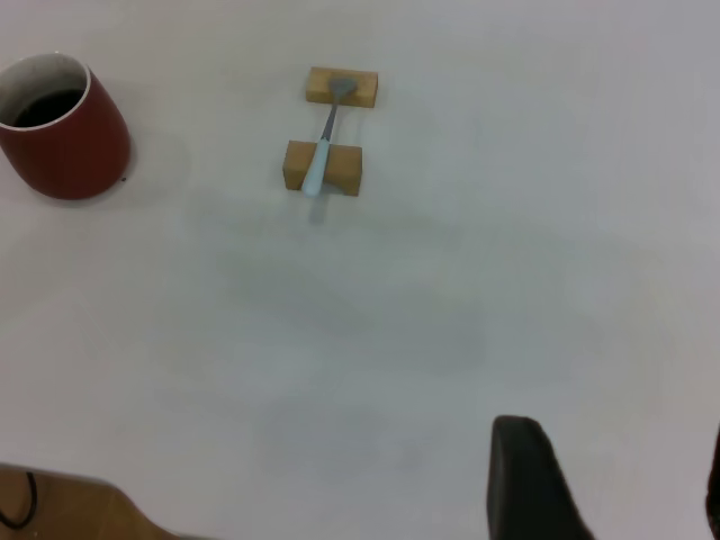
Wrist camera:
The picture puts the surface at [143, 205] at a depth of 56.2 cm.
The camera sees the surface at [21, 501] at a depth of 118.1 cm.
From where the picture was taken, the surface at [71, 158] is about 51.4 cm away.
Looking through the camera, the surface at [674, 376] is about 47.7 cm away.
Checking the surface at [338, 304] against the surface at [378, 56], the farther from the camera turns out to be the surface at [378, 56].
